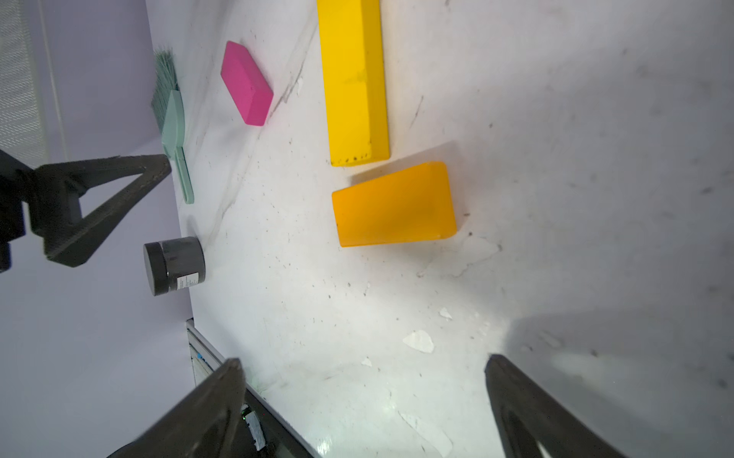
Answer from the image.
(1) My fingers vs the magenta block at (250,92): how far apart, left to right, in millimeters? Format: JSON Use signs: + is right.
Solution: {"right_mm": -83}
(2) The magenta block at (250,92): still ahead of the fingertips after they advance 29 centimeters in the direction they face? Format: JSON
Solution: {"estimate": false}
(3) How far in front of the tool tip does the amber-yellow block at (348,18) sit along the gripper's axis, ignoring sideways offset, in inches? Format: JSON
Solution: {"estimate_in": 3.3}
